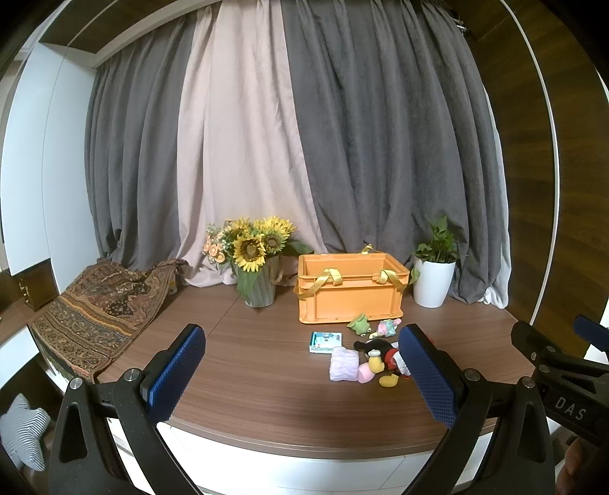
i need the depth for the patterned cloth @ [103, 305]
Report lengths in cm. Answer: About 59.2 cm
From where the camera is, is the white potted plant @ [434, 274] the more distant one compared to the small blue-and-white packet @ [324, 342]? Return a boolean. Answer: True
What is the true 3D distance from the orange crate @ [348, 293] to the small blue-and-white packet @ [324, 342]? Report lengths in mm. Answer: About 148 mm
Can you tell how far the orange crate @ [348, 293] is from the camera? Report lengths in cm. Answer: About 58.8 cm
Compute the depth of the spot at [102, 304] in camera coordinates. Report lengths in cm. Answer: About 59.1 cm
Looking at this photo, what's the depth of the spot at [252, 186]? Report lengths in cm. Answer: About 74.8 cm
